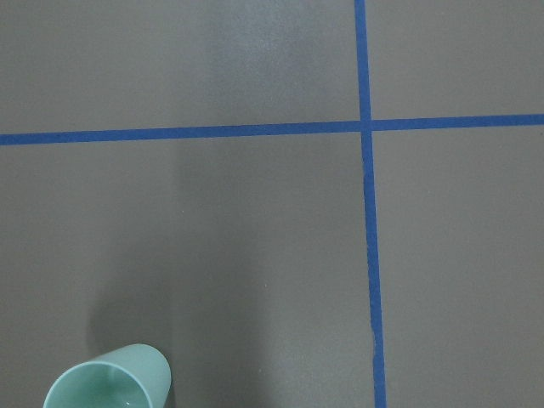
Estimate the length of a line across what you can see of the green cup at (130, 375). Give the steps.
Physical span ≈ 9.0 cm
Endpoints: (59, 375), (171, 375)
Apparent span = 171 - 59 = 112 px
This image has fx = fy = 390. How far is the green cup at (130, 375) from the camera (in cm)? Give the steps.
Depth = focal length × physical span / apparent span = 390 × 9.0 / 112 = 31.3 cm
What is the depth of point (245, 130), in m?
0.364
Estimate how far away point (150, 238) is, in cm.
35.7
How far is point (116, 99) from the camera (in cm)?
36.7
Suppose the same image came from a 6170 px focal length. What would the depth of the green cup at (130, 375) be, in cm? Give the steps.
Depth = focal length × physical span / apparent span = 6170 × 9.0 / 112 = 495.8 cm
